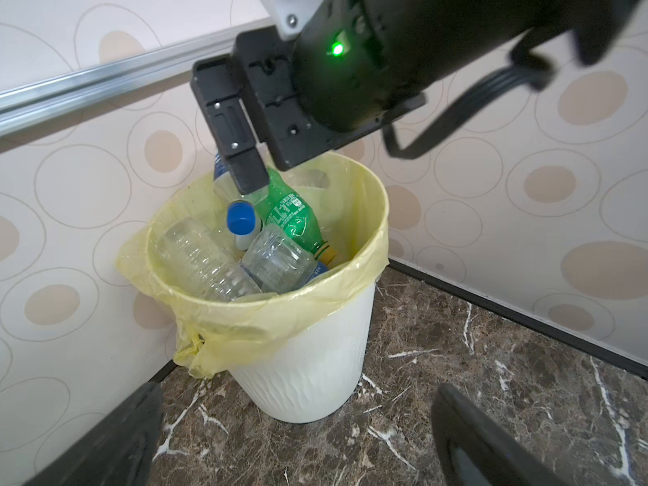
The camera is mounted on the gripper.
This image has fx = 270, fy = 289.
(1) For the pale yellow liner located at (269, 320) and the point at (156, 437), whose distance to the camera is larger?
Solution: pale yellow liner located at (269, 320)
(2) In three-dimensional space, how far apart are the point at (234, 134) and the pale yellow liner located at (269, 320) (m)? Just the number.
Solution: 0.13
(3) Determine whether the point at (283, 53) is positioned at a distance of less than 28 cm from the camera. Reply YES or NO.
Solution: YES
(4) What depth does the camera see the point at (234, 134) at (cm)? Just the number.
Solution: 15
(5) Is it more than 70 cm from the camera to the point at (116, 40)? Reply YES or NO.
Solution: NO
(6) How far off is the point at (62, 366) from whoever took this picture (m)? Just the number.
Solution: 0.37
